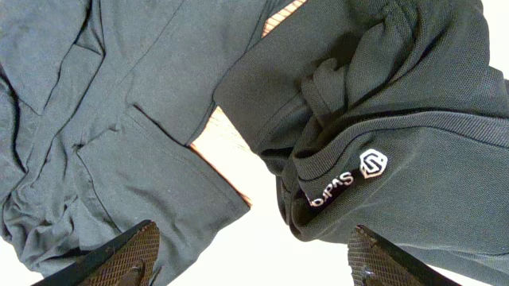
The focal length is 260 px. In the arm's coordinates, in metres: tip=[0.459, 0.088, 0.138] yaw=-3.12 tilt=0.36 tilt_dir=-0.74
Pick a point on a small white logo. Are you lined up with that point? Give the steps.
Small white logo: pixel (374, 159)
Where the gripper would land: (296, 150)
Error right in the picture: about 0.051 m
Error up in the picture: about 0.015 m (measured in the arm's xy plane; from this camera angle, the point appears below the landing spot)
Picture right, in the arm's axes = (cos(yaw), sin(yaw)) = (cos(-3.12), sin(-3.12)) = (-1.000, -0.022)
Picture up, in the arm's axes = (-sin(yaw), cos(yaw)) = (0.022, -1.000)
Move = error right * picture right + error up * picture up = 0.051 * (-1.000, -0.022) + 0.015 * (0.022, -1.000) = (-0.051, -0.016) m
Target = tip + move = (0.459, 0.088) + (-0.051, -0.016) = (0.408, 0.072) m
Distance to move = sqrt((-0.051)^2 + (-0.016)^2) = 0.053 m
Lined up (within 0.02 m)? 0.053 >= 0.02, so no
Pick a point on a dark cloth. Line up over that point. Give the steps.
Dark cloth: pixel (368, 78)
Where the gripper would land: (296, 150)
Error right in the picture: about 0.046 m
Error up in the picture: about 0.060 m
Picture right, in the arm's axes = (cos(yaw), sin(yaw)) = (cos(-3.12), sin(-3.12)) = (-1.000, -0.022)
Picture up, in the arm's axes = (-sin(yaw), cos(yaw)) = (0.022, -1.000)
Move = error right * picture right + error up * picture up = 0.046 * (-1.000, -0.022) + 0.060 * (0.022, -1.000) = (-0.045, -0.061) m
Target = tip + move = (0.459, 0.088) + (-0.045, -0.061) = (0.414, 0.027) m
Distance to move = sqrt((-0.045)^2 + (-0.061)^2) = 0.076 m
Already lined up (within 0.02 m)? 0.076 >= 0.02, so no
